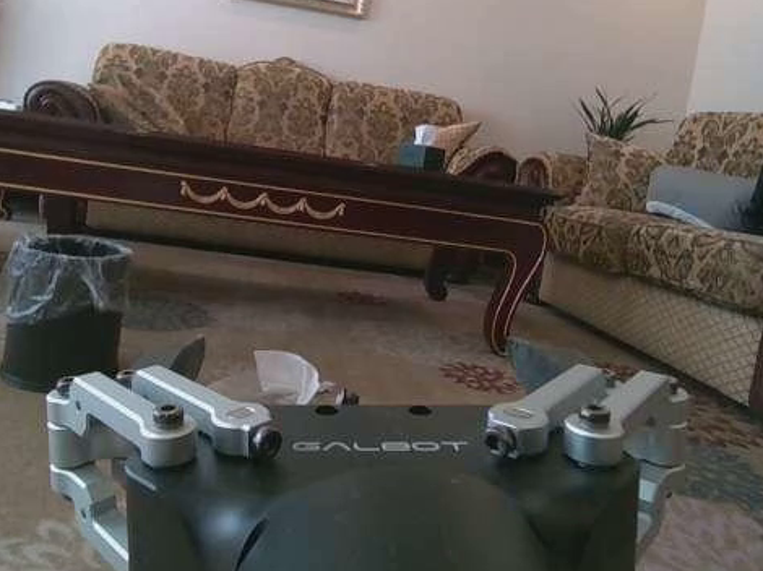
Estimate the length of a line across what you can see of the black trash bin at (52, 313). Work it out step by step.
True size ≈ 21.0 cm
Opposite edges: (2, 308), (120, 320)
Size in the image = √((120 − 2)² + (320 − 308)²) = 119 px
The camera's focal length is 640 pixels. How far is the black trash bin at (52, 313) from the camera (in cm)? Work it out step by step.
Depth = focal length × true size ÷ size in the image = 640 × 21.0 ÷ 119 = 112.9 cm
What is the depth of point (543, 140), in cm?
386.4
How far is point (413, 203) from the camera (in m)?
1.803
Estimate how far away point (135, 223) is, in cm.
283.6
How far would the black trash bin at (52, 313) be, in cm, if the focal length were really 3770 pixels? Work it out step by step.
Depth = focal length × true size ÷ size in the image = 3770 × 21.0 ÷ 119 = 665.3 cm
